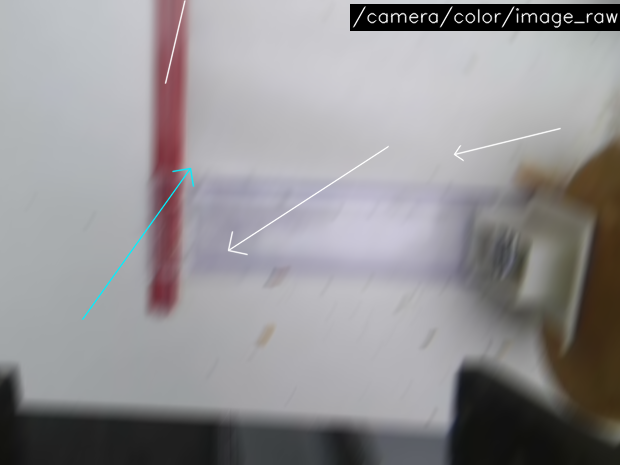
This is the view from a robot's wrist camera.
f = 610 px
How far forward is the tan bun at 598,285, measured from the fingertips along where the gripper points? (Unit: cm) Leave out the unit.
6.1
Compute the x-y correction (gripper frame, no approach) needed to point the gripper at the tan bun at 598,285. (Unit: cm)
10.6 right, 0.1 up
